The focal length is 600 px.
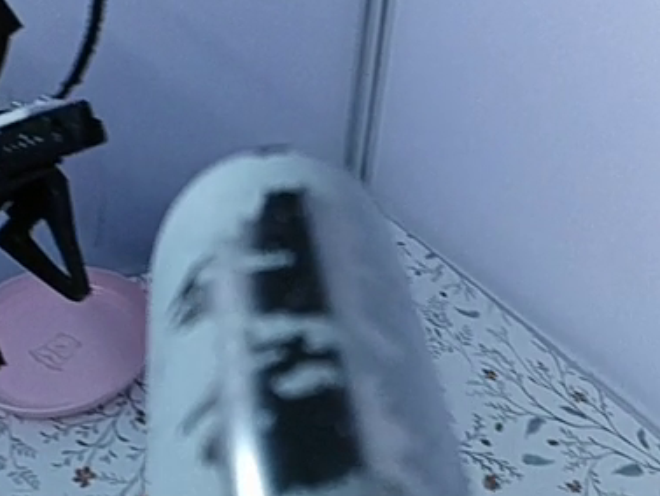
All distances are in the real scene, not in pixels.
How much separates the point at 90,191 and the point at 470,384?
1.471 feet

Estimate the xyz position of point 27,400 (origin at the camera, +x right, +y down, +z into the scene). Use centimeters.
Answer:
(-25.8, 13.2, 45.5)

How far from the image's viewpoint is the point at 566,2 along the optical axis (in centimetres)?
50.1

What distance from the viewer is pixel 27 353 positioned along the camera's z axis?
1.650 ft

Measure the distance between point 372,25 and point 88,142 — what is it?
52.4cm

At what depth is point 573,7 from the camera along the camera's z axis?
1.630 feet

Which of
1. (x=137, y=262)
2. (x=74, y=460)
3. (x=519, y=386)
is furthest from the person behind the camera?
(x=137, y=262)

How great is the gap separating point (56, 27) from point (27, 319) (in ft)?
0.948

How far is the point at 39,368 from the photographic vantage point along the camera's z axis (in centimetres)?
48.9

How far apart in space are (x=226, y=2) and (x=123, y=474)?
1.564 feet

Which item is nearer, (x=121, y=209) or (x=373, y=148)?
(x=121, y=209)

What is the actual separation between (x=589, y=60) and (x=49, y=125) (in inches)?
18.18

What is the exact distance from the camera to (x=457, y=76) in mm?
641

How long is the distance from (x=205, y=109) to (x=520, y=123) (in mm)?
347

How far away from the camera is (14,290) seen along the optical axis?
21.50 inches

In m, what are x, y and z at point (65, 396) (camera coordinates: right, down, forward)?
(-0.225, 0.128, 0.466)

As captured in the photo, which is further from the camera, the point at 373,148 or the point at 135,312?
the point at 373,148

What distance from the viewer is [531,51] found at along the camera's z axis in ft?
1.809

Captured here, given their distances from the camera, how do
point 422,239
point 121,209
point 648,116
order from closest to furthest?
point 648,116 → point 121,209 → point 422,239

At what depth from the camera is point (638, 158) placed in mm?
485

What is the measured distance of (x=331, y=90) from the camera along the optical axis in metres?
0.742

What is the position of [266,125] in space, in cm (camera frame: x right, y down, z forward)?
(-7.6, -14.9, 71.4)

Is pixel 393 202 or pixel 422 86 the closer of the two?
pixel 422 86
